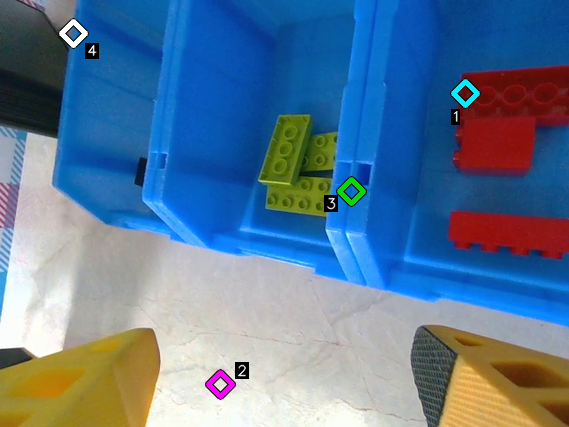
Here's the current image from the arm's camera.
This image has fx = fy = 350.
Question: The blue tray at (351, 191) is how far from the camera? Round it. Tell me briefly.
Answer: Somewhere near 0.18 m.

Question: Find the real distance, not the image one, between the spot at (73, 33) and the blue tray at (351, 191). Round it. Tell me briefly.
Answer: Just about 0.33 m.

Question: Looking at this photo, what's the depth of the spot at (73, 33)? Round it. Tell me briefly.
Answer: Roughly 0.34 m from the viewpoint.

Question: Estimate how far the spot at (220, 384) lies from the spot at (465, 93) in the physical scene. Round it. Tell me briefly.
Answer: Looks like 0.34 m.

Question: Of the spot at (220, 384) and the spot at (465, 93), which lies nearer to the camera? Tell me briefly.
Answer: The spot at (465, 93) is closer to the camera.

